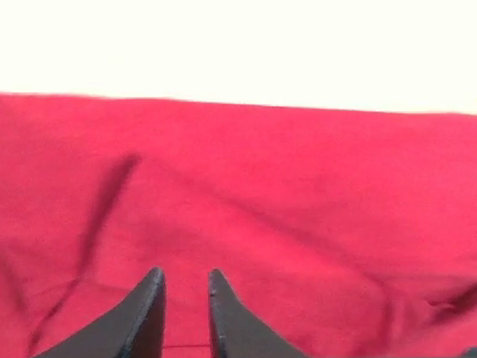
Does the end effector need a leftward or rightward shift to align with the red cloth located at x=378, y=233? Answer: It's right for the red cloth.
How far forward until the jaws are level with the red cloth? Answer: Approx. 4in.
